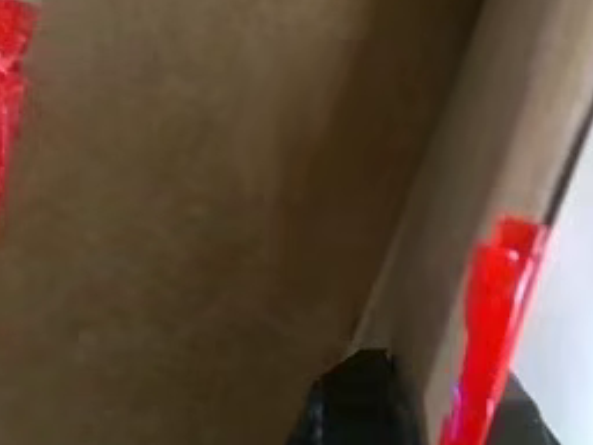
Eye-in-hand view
depth of pixel column 487, row 311
Measure in centimeters.
6.3
Guess how far pixel column 193, row 110 is from the lens. Measure in centimeters.
8.0
What's the z-distance of pixel column 276, row 270 from the camera? Measure in centimeters.
9.5
Pixel column 469, row 348 or pixel column 244, row 265: which one is farther away from the camera?
pixel column 244, row 265
